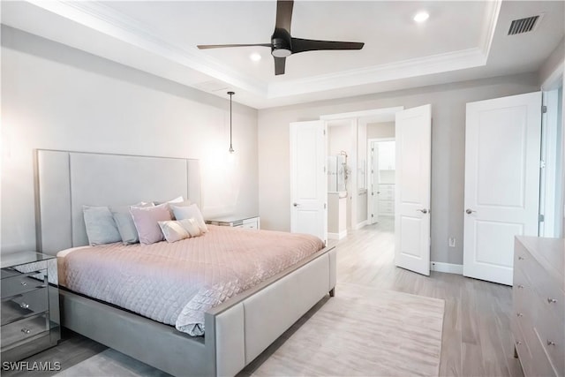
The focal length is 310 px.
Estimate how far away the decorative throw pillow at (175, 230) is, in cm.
301.2
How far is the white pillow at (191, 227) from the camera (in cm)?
323.6
